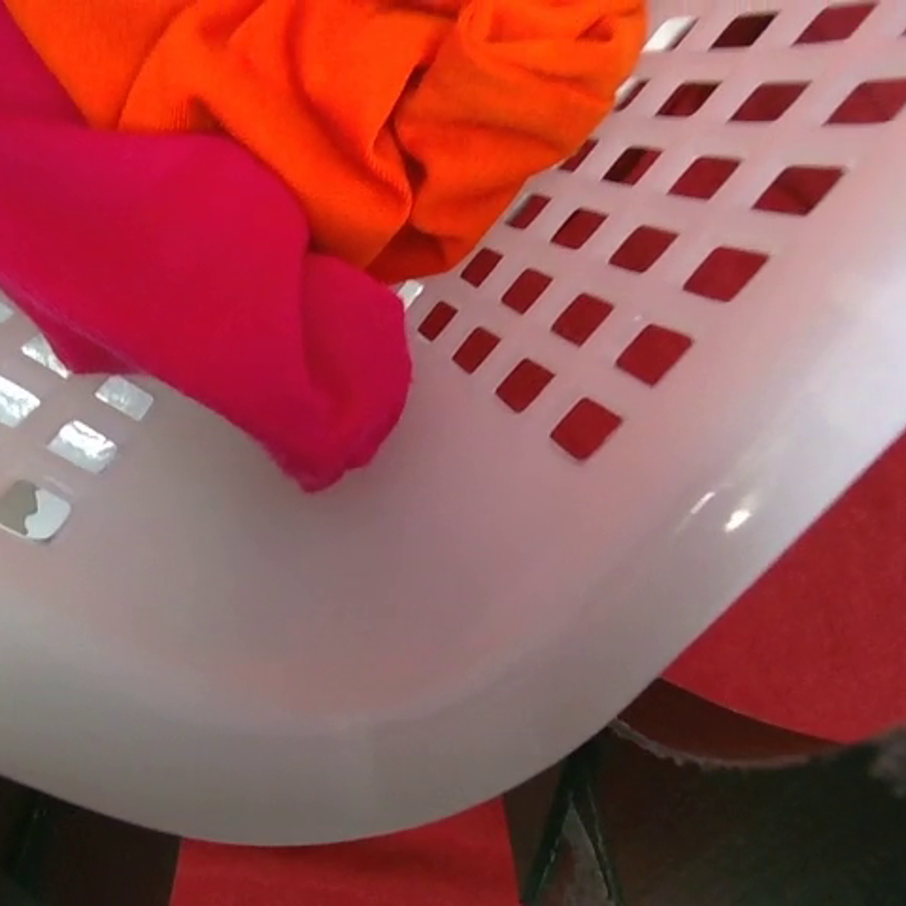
> Looking at the image, how far left or right of the fingertips is the white basket at pixel (197, 650)? Give it in mm.
Left by 11 mm.
> What distance lies between the cloth at pixel (406, 114) and the tips of the gripper?
a) 491 mm
b) 86 mm
c) 154 mm
d) 275 mm
b) 86 mm
> I want to know how far the white basket at pixel (197, 650) is from the camera.
a) 370 mm
b) 71 mm
c) 123 mm
d) 213 mm
b) 71 mm
